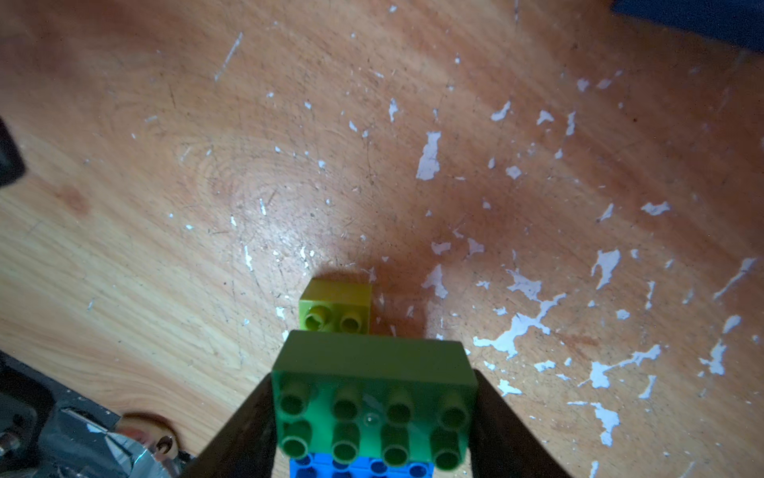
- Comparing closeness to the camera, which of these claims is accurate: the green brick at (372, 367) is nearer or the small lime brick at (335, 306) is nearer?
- the green brick is nearer
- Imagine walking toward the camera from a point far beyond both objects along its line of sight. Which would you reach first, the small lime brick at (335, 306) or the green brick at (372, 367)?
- the small lime brick
